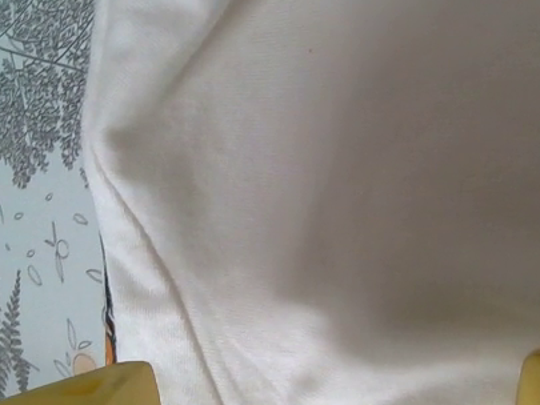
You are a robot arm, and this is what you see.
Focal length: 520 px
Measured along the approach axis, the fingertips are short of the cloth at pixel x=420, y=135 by 0.033 metres.
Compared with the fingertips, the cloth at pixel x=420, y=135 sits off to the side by 0.017 metres right.
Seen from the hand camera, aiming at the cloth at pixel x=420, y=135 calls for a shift up.
